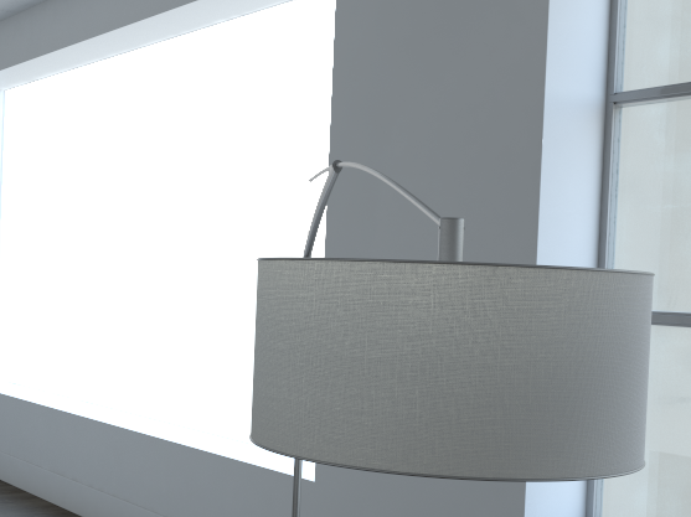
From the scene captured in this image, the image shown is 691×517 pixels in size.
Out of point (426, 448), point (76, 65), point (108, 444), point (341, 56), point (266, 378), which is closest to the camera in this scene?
point (426, 448)

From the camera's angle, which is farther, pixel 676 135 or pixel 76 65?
pixel 676 135

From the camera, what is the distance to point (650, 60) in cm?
1545

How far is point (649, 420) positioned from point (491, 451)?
14.3 m

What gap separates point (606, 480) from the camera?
14.2 metres

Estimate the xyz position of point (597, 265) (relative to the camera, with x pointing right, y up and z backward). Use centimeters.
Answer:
(90, -3, -405)

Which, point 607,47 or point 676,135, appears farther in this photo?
point 676,135

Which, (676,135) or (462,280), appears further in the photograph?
(676,135)

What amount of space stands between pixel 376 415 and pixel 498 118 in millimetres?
3080

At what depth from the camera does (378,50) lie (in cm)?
453

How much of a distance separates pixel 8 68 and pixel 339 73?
12.3ft

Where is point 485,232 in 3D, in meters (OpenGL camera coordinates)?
(0.50, 0.09, -4.03)

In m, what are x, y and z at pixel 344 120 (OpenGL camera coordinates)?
(-0.01, 0.58, -4.68)

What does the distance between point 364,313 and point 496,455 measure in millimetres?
181

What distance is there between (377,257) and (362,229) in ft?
0.49

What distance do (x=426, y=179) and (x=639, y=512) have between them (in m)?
10.9

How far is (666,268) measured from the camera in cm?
1505

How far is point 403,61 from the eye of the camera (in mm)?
4415

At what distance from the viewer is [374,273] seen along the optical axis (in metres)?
1.05

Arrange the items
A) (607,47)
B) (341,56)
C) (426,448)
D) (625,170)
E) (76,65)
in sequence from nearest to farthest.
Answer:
(426,448) → (607,47) → (341,56) → (76,65) → (625,170)

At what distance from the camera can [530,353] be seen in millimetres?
1042

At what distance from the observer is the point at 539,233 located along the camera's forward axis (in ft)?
12.6

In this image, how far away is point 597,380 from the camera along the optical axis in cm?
107
